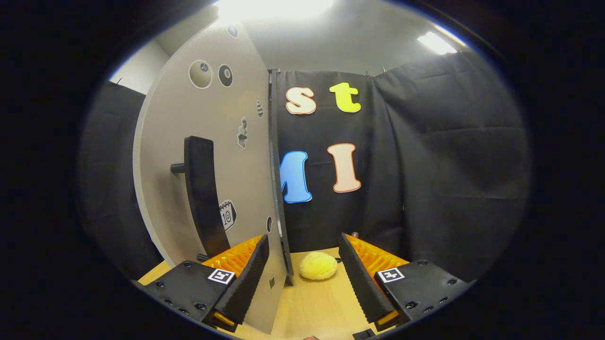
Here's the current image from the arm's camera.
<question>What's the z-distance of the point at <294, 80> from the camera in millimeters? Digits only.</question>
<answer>784</answer>
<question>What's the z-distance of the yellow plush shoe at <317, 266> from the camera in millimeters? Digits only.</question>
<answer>513</answer>
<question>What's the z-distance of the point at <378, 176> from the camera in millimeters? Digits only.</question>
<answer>769</answer>
